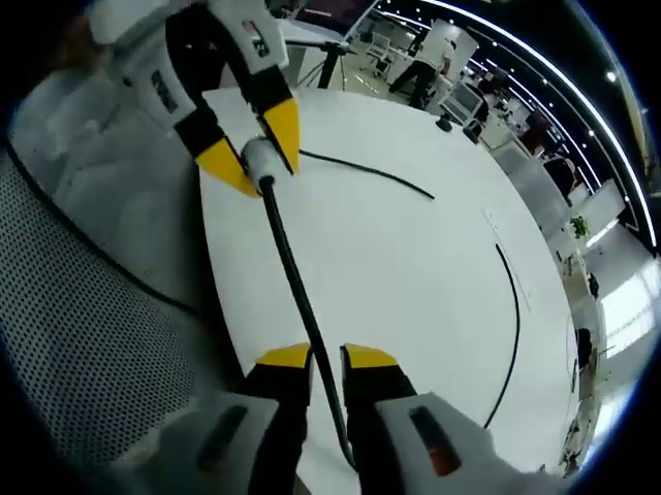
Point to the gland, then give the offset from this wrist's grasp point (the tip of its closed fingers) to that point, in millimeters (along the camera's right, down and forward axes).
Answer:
(258, 158), offset (-43, -112, -19)

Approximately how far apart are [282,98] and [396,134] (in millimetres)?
456

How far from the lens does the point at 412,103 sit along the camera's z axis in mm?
2822

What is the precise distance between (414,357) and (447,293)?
0.113 m

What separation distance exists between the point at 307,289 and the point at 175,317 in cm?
13.5

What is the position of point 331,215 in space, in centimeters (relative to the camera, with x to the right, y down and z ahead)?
(0.0, -4.6, 27.9)

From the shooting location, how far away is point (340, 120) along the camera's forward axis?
0.409 metres

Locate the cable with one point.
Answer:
(293, 284)

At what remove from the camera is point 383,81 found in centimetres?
326.7

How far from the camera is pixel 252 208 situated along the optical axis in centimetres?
24.7

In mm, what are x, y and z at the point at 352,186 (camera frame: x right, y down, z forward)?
(32, -97, 318)

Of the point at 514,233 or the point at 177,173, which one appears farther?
the point at 514,233

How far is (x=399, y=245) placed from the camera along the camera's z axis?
0.292 metres

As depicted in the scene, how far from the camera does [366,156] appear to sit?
36.9 cm

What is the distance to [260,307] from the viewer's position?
0.657 ft

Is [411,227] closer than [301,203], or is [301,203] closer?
[301,203]

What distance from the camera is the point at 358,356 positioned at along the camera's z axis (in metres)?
0.095

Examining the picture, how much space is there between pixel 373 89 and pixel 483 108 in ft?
5.861
